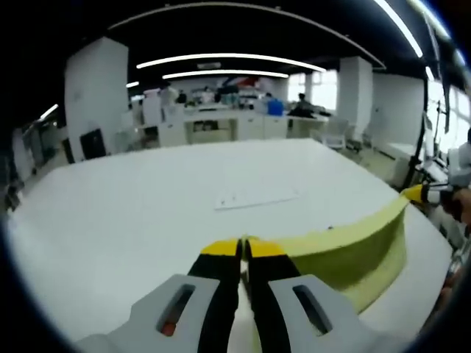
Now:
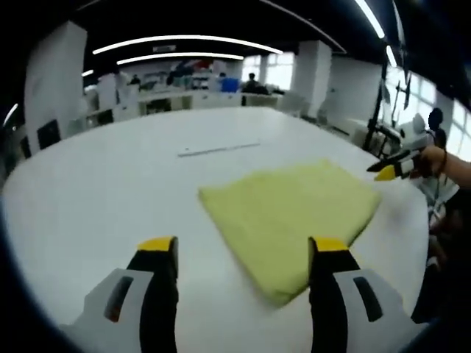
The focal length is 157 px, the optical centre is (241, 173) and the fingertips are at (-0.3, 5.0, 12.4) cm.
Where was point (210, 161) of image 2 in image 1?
[247, 216]
